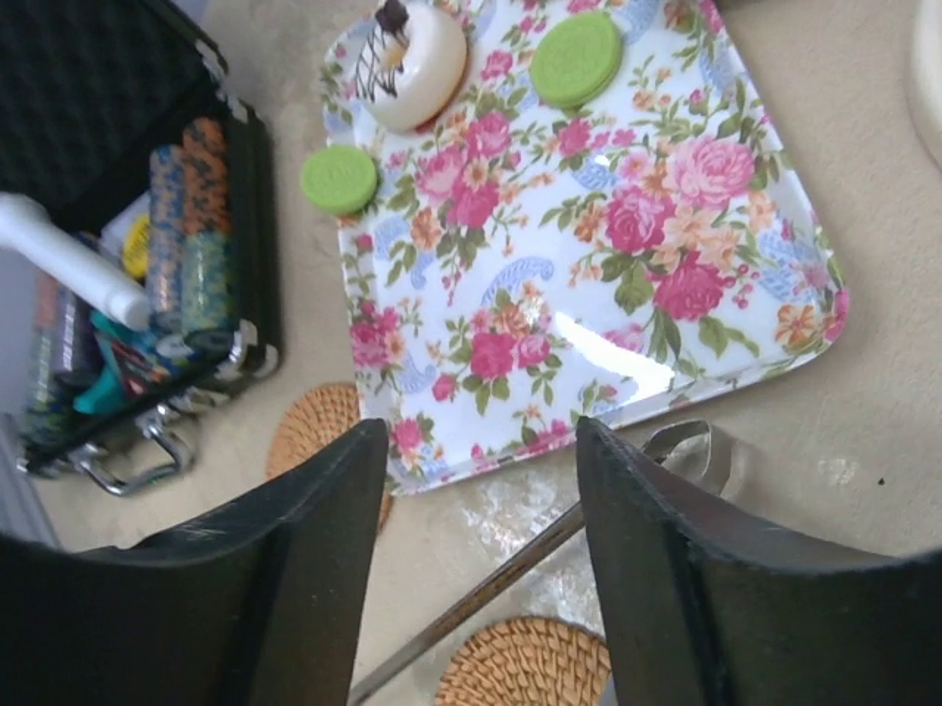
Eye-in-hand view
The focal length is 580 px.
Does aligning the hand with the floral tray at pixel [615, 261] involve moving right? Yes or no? Yes.
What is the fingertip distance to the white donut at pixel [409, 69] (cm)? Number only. 22.4
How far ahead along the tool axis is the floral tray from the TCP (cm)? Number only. 10.7
